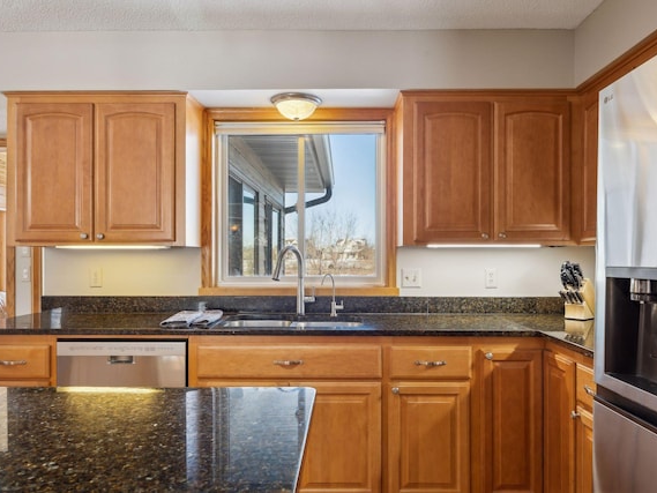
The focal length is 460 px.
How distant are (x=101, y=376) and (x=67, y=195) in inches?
39.2

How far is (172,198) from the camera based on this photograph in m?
2.51

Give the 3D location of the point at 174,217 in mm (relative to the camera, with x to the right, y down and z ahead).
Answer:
(-829, -156, 2516)

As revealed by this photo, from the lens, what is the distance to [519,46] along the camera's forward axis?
2480 millimetres

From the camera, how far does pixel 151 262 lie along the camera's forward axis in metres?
2.86

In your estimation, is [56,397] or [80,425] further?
[56,397]

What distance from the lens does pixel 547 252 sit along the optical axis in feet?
9.07

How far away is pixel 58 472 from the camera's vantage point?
713 millimetres

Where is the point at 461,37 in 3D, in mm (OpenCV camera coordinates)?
(716, -1127, 2485)

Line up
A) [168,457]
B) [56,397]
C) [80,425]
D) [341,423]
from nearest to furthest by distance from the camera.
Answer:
1. [168,457]
2. [80,425]
3. [56,397]
4. [341,423]

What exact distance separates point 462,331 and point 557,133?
3.98 feet

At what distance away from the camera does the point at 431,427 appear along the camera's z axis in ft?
7.08

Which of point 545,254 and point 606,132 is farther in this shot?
point 545,254

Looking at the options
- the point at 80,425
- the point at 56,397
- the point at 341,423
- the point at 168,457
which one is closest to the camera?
the point at 168,457

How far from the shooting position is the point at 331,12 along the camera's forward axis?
2.32 metres

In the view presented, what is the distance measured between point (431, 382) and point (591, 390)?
690 mm

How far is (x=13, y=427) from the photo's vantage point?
2.95ft

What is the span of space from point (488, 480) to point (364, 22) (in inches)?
92.4

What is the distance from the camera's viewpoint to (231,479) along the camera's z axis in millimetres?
697

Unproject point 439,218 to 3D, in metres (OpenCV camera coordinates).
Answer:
(0.60, -0.15, 2.48)

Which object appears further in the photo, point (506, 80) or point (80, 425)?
point (506, 80)

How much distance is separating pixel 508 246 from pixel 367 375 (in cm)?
114

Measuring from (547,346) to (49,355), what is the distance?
2359mm
